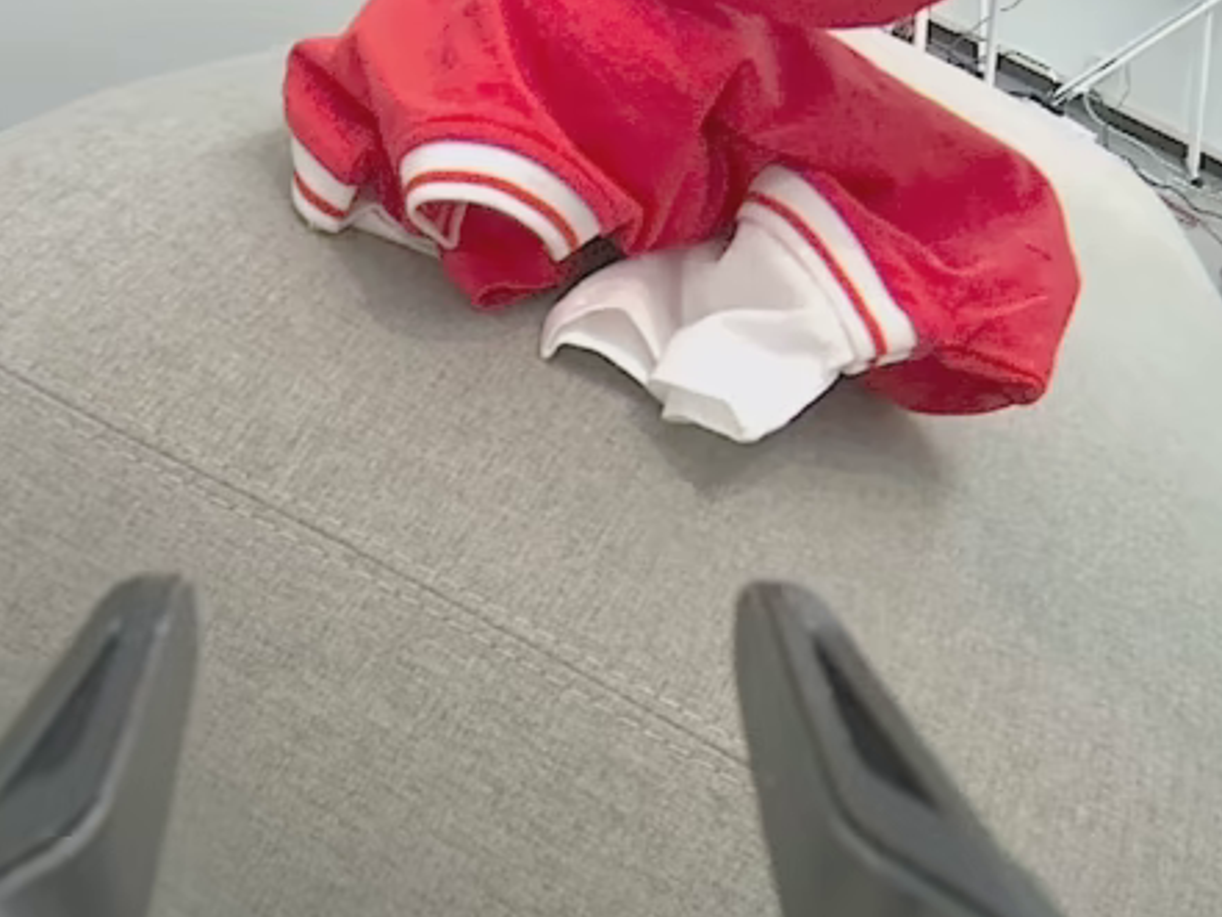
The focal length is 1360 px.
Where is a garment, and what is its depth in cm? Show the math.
Location: (555, 112)
Opposite edges: (358, 18), (1047, 380)
Apparent span = sqrt((1047 - 358)^2 + (380 - 18)^2) = 778 px
Physical span ≈ 20.9 cm
Depth = focal length * physical span / apparent span = 1360 * 20.9 / 778 = 36.5 cm
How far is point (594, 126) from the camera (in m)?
0.359
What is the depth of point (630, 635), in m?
0.319
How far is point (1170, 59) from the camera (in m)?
3.387
